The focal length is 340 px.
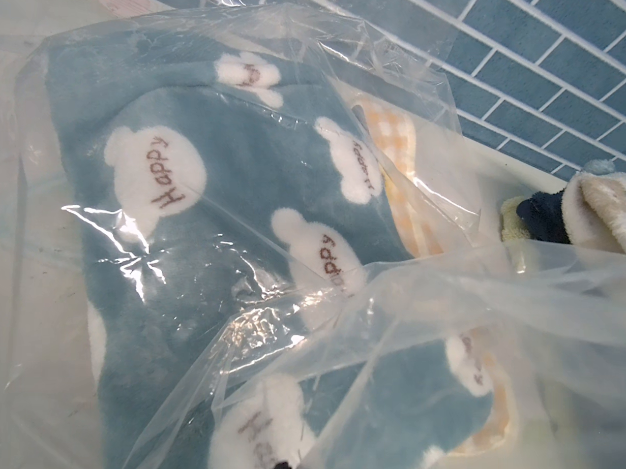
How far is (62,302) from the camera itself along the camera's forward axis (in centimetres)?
18.8

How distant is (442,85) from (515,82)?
0.091m

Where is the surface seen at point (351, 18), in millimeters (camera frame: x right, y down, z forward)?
(40, -217, 398)

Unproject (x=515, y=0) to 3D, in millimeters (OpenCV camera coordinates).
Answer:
(209, -225, 391)

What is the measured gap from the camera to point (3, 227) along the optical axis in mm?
195

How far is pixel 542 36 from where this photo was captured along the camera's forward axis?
41.9 centimetres

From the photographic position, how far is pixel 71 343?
7.08 inches

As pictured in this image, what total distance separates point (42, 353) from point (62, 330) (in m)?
0.014

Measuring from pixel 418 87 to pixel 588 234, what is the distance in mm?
246

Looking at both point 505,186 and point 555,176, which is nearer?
point 505,186

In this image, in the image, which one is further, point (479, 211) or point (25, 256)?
point (479, 211)

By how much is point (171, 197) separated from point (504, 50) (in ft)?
1.385

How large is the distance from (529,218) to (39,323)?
1.411 ft

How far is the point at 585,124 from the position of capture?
514 millimetres

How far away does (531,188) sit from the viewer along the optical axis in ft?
1.645

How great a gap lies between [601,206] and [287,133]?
0.920 ft

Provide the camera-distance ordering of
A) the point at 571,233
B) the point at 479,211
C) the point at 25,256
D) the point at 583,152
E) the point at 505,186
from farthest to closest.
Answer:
1. the point at 583,152
2. the point at 505,186
3. the point at 479,211
4. the point at 571,233
5. the point at 25,256

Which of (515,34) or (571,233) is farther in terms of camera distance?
(515,34)

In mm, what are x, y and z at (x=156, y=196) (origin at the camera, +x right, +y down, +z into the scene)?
(-92, -20, 197)

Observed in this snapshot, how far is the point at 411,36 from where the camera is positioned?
1.359ft

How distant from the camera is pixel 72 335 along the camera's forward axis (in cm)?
18.2

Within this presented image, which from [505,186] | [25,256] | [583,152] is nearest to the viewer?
[25,256]

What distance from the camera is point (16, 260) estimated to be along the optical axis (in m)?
0.190
